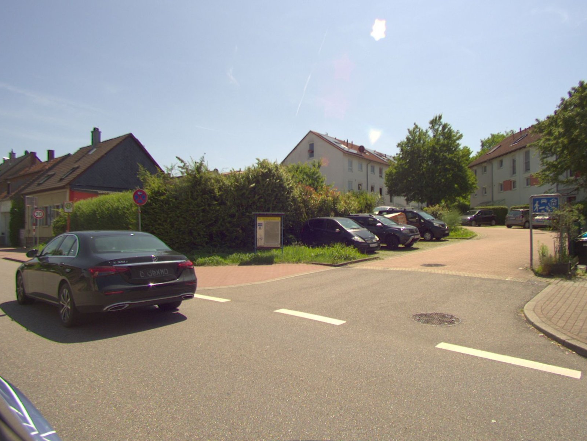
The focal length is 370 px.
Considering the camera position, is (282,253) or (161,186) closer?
(282,253)

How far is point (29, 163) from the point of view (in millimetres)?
47743

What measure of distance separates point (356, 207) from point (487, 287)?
506 inches

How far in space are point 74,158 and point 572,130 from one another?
4087 cm

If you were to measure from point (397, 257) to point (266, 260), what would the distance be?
5295 mm

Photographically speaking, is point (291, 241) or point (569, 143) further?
point (569, 143)

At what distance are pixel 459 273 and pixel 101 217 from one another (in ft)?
57.6

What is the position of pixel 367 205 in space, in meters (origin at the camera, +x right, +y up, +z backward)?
(4.61, 0.87, -22.56)

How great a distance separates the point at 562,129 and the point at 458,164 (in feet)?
59.9

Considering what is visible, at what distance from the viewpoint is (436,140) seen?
3939 centimetres

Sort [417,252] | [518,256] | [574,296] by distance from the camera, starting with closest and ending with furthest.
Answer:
[574,296] → [518,256] → [417,252]

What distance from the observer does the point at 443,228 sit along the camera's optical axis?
2073 centimetres

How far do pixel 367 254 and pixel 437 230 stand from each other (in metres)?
6.77

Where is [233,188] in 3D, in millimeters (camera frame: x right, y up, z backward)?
(-2481, 1284, -15372)

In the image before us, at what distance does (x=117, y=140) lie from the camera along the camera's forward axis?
3333cm

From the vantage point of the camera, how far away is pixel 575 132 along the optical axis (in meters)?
20.4

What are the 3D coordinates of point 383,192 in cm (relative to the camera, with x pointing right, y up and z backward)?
(1313, 400, -5256)

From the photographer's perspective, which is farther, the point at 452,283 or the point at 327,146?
the point at 327,146

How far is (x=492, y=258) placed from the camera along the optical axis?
12380mm

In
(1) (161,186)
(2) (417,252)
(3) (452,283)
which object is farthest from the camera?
(2) (417,252)

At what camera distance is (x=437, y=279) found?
29.5 feet

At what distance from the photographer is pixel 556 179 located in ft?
89.8

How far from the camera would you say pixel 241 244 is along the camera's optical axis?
16.2 meters
